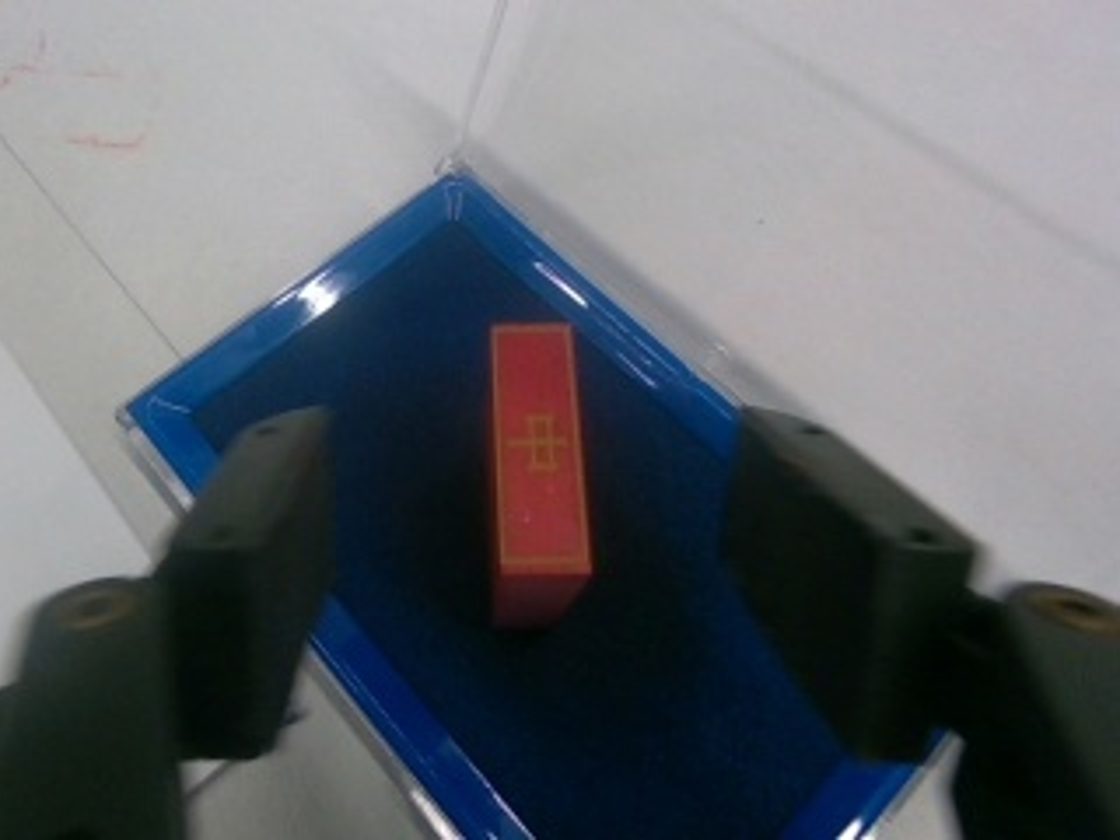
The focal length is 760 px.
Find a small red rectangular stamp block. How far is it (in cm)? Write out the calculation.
Location: (540, 526)
Endpoints: (496, 476), (584, 475)
Size in pixels = √((584 - 496)² + (476 - 475)²) = 88 px
True size ≈ 1.0 cm
Depth = focal length · true size / size in pixels = 760 · 1.0 / 88 = 8.6 cm
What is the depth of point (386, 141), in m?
0.18
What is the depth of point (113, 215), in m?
0.18
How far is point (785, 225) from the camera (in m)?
0.17
